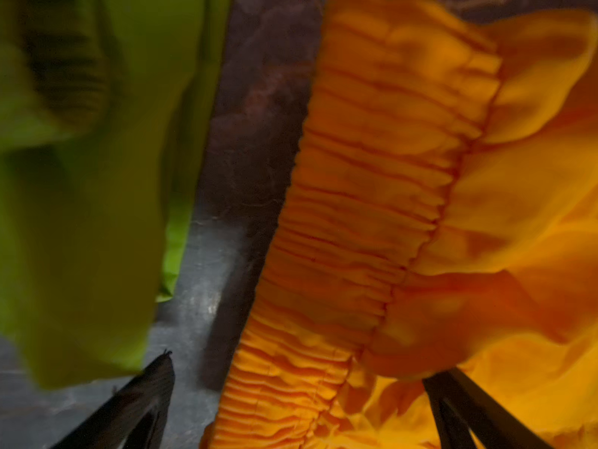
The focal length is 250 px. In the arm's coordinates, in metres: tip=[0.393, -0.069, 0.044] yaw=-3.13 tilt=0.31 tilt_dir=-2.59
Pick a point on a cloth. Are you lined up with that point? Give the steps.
Cloth: pixel (539, 162)
Going straight down, the gripper lands at: (296, 369)
Offset right in the image ≈ 0.052 m
Offset up in the image ≈ 0.071 m
Image right, in the arm's axes = (cos(yaw), sin(yaw)) = (cos(-3.13), sin(-3.13)) = (-1.000, -0.012)
Image up, in the arm's axes = (-sin(yaw), cos(yaw)) = (0.012, -1.000)
Move = offset right × image right + offset up × image up = 0.052 × (-1.000, -0.012) + 0.071 × (0.012, -1.000) = (-0.051, -0.072) m
Goal = tip + move = (0.393, -0.069) + (-0.051, -0.072) = (0.342, -0.141) m
Length of the move = √((-0.051)² + (-0.072)²) = 0.088 m
Lined up (within 0.02 m)? 0.088 ≥ 0.02, so no
